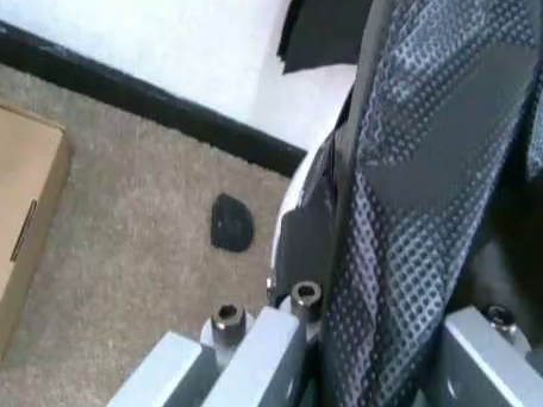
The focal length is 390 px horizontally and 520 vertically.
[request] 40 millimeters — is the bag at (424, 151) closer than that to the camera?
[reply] No
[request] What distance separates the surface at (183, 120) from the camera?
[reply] Around 524 millimeters
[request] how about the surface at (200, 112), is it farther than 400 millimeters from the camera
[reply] Yes
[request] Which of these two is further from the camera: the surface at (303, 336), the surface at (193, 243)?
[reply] The surface at (193, 243)
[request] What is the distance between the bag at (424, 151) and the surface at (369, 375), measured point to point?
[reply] Around 35 millimeters
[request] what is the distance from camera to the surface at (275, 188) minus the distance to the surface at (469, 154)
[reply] Around 496 millimeters
